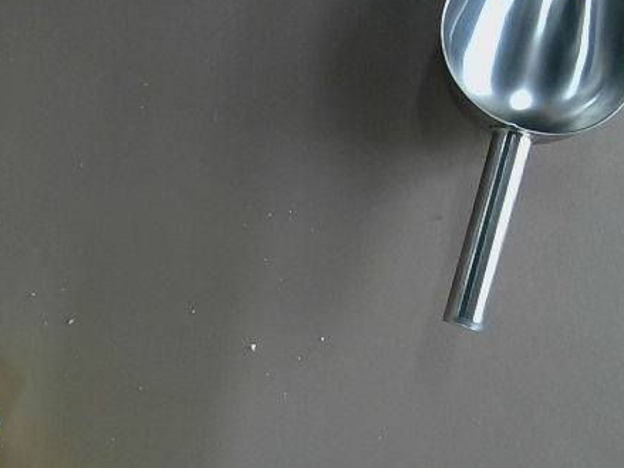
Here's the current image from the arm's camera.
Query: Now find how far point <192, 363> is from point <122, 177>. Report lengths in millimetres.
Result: 107 mm.
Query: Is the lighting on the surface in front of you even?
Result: No, some areas of the surface are darker and shadowy while others are lighter.
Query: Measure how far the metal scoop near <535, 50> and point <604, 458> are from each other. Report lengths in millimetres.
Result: 222 mm.
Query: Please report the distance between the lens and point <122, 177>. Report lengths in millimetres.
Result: 353 mm.
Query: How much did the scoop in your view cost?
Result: I can't tell from the photo
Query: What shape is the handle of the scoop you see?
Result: A long, straight cylinder
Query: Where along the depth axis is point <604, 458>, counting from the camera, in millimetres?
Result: 356 mm.
